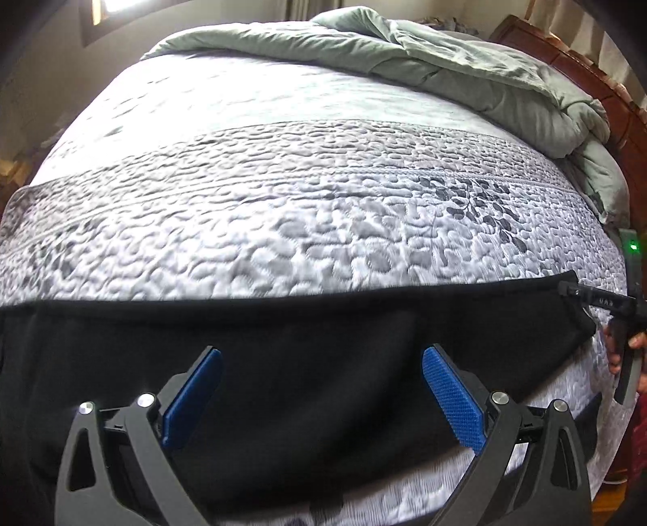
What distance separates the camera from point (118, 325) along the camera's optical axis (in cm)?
15.2

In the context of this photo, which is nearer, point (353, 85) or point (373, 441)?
point (373, 441)

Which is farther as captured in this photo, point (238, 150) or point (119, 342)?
point (238, 150)

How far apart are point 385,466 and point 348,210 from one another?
234mm

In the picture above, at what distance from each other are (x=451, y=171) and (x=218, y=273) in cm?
34.5

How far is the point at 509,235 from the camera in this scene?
26.4 cm

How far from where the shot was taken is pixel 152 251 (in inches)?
8.04

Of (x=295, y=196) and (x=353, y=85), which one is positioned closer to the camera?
(x=295, y=196)

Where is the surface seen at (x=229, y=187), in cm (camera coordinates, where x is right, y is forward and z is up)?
(-10.8, 25.8, 10.0)

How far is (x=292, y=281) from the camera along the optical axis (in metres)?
0.203

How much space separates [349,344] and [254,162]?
0.248 metres

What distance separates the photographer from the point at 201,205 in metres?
0.240

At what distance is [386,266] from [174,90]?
70.2cm

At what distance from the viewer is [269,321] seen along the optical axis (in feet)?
0.572

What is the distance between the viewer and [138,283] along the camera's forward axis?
0.185m

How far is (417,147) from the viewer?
0.340 m

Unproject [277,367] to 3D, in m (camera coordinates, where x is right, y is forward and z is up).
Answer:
(-0.031, 0.160, -0.063)
